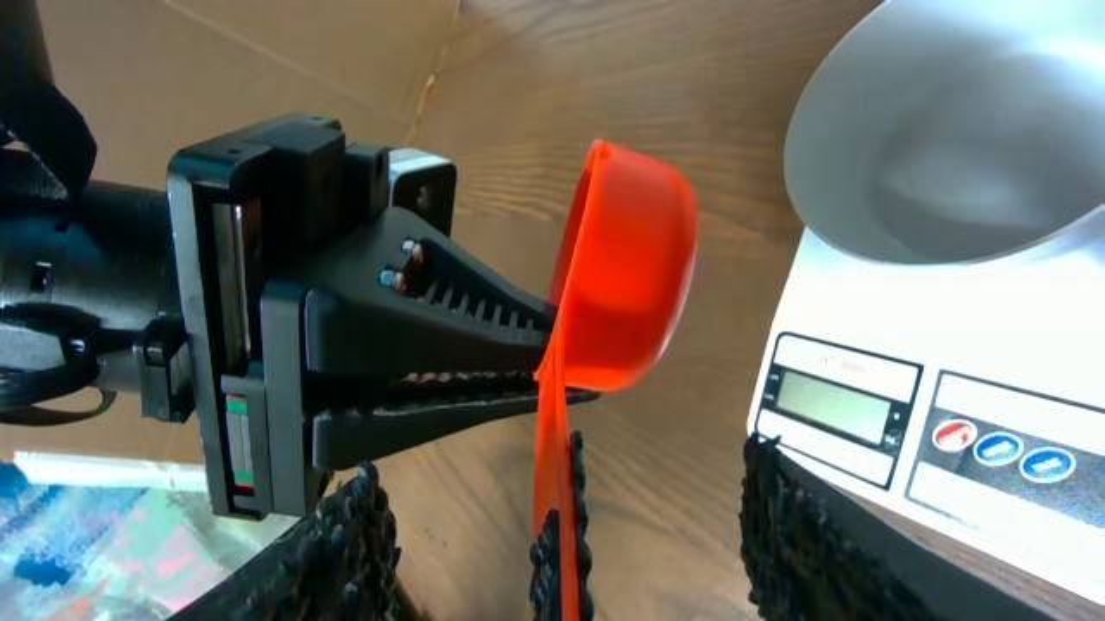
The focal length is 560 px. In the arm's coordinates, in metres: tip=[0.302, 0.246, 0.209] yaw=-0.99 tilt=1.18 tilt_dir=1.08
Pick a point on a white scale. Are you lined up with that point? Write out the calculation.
White scale: at (929, 397)
Spot straight below the gripper: (963, 579)
Error right in the picture ≈ 0.015 m (as if seen from straight overhead; perspective puts the point's pixel left of the landing spot)
Error up in the picture ≈ 0.065 m
Picture right, in the arm's axes = (cos(yaw), sin(yaw)) = (cos(-0.99), sin(-0.99)) = (0.549, -0.836)
Picture up, in the arm's axes = (-sin(yaw), cos(yaw)) = (0.836, 0.549)
Move = error right × picture right + error up × picture up = 0.015 × (0.549, -0.836) + 0.065 × (0.836, 0.549) = (0.063, 0.023) m
New position = tip + move = (0.302, 0.246) + (0.063, 0.023) = (0.365, 0.269) m
Length of the move = √(0.063² + 0.023²) = 0.067 m
Lined up (within 0.02 m)? 0.067 ≥ 0.02, so no
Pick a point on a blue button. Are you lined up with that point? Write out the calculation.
Blue button: at (1048, 464)
Spot straight below the gripper: (963, 579)
Error right in the picture ≈ 0.043 m
Error up in the picture ≈ 0.034 m
Picture right, in the arm's axes = (cos(yaw), sin(yaw)) = (cos(-0.99), sin(-0.99)) = (0.549, -0.836)
Picture up, in the arm's axes = (-sin(yaw), cos(yaw)) = (0.836, 0.549)
Move = error right × picture right + error up × picture up = 0.043 × (0.549, -0.836) + 0.034 × (0.836, 0.549) = (0.052, -0.017) m
New position = tip + move = (0.302, 0.246) + (0.052, -0.017) = (0.354, 0.229) m
Length of the move = √(0.052² + (-0.017)²) = 0.055 m
Lined up (within 0.02 m)? 0.055 ≥ 0.02, so no
